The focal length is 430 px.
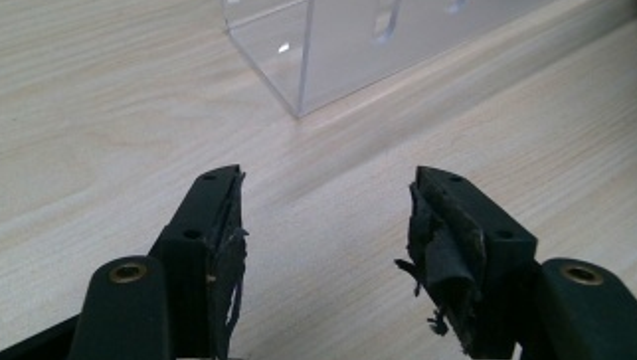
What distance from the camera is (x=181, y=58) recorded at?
7.70 inches

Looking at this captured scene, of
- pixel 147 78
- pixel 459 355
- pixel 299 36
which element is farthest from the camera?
pixel 299 36

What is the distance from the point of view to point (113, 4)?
210 mm

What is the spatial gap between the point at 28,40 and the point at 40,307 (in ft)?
0.426

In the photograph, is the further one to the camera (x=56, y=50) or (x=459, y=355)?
(x=56, y=50)

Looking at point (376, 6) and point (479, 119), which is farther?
point (479, 119)

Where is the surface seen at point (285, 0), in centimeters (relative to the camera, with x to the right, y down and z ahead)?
(-1.7, -9.0, 21.5)

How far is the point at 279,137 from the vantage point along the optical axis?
0.178 m

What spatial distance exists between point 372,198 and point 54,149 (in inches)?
4.99

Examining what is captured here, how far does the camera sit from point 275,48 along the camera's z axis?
20.3 cm

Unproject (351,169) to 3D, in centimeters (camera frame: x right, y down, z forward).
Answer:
(1.3, -0.4, 17.4)

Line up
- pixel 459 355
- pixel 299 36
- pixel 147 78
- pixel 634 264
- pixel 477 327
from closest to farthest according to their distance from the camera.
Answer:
pixel 477 327 → pixel 459 355 → pixel 634 264 → pixel 147 78 → pixel 299 36

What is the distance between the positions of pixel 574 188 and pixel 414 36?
0.091 metres

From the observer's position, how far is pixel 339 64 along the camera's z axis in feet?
0.550

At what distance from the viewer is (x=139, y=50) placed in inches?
7.69

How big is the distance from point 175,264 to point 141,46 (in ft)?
0.517

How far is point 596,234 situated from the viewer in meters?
0.171

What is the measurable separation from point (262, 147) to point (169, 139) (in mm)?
38

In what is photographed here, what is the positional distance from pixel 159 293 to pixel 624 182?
0.641 feet

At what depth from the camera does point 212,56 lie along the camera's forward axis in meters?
0.198

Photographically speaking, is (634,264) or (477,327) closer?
(477,327)

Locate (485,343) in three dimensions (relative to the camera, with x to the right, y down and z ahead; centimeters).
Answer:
(3.0, 2.9, 7.8)

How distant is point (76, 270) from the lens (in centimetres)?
14.0
